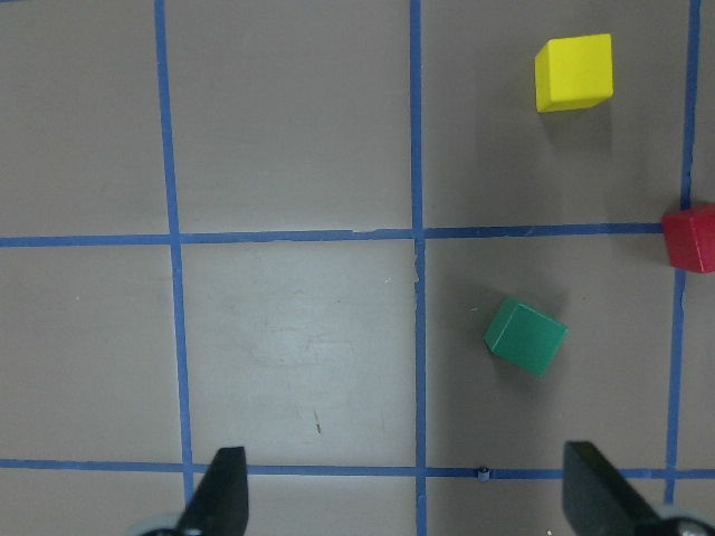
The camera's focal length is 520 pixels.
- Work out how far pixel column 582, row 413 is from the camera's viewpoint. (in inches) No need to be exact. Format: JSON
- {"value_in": 20}
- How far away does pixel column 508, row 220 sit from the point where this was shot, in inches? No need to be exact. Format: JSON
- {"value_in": 19}
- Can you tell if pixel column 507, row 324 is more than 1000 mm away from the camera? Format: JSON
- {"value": false}
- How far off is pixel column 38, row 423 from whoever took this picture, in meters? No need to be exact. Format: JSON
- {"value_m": 0.55}
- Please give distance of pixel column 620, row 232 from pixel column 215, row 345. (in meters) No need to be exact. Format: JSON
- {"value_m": 0.40}
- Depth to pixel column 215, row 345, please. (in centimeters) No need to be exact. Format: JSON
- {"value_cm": 52}
